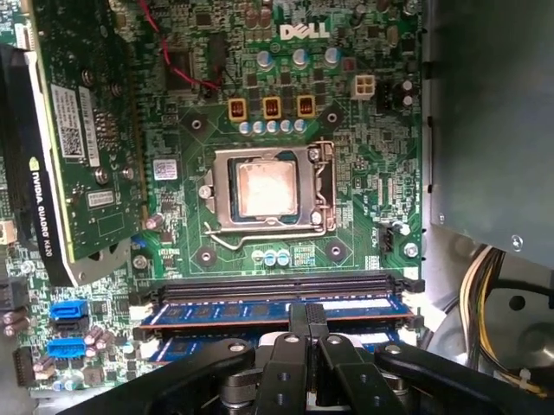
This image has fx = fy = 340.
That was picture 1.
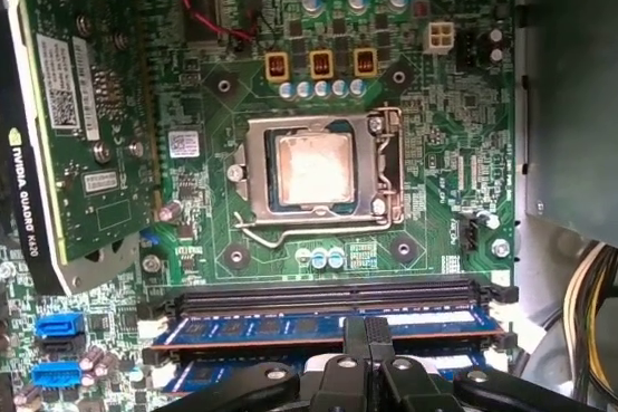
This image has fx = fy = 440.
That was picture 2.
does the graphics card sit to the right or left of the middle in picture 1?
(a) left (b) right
a
